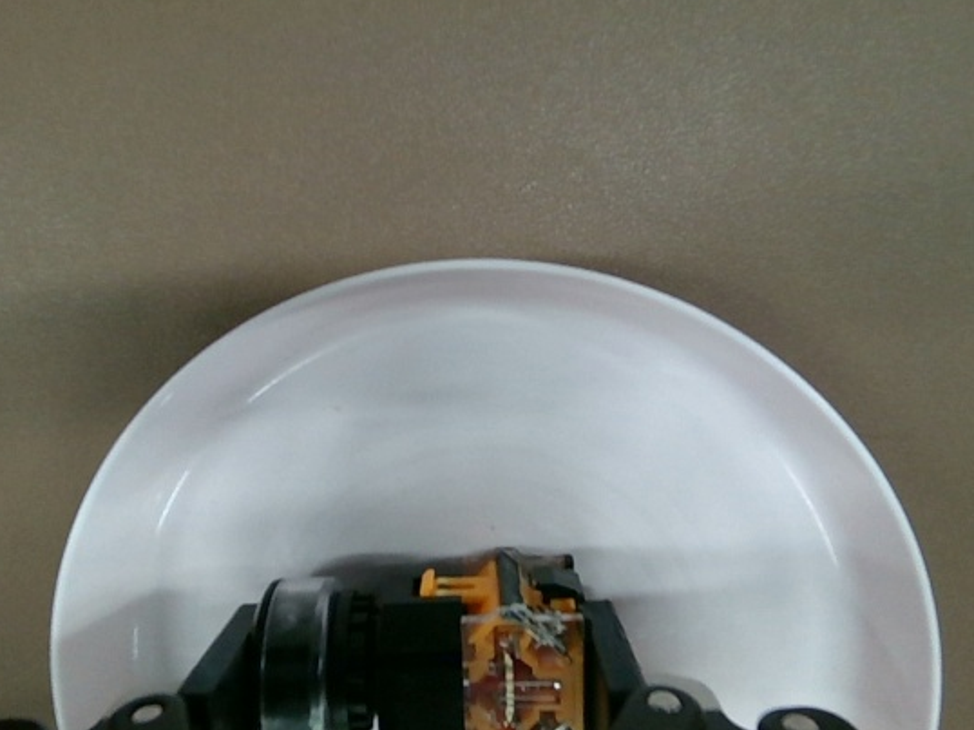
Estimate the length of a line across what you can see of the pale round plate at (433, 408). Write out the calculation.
True size ≈ 16.3 cm
Edges: (90, 488), (911, 532)
Apparent size = √((911 − 90)² + (532 − 488)²) = 822 px
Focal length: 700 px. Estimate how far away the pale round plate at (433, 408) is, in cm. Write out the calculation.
Distance = focal length × true size / apparent size = 700 × 16.3 / 822 = 13.9 cm
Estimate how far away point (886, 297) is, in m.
0.147
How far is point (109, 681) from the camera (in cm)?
15.5
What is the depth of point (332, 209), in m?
0.148
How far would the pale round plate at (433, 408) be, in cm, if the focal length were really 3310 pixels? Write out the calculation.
Distance = focal length × true size / apparent size = 3310 × 16.3 / 822 = 65.6 cm
